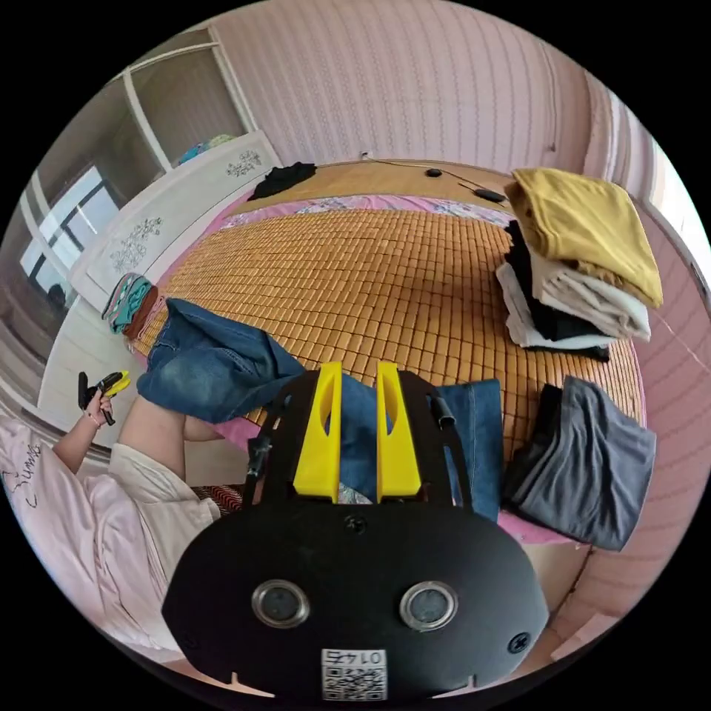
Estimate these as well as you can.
Query: From where this photo was taken, how far away is the spot at (518, 397)?
A: 7.4in
B: 12.7in
C: 21.9in
D: 4.3in
Result: B
Query: The spot at (479, 227) from the spot at (526, 417), distance?
A: 110.8in
B: 53.8in
C: 26.1in
D: 228.3in
Result: C
Query: How far away does the spot at (479, 227) sit from the point where this was shot?
A: 84.3in
B: 43.9in
C: 22.8in
Result: C
Query: Let me know the depth of the spot at (466, 429).
A: 20.2in
B: 12.3in
C: 33.1in
Result: B
Query: From where this photo was taken, how far away is the spot at (499, 501)?
A: 5.3in
B: 9.8in
Result: B
Query: Is the spot at (441, 260) located more distant from the camera compared to the spot at (526, 417)?
A: Yes
B: No
Result: A
Query: Depth to the spot at (404, 320), please.
A: 34.9in
B: 17.7in
C: 8.9in
D: 4.5in
Result: B
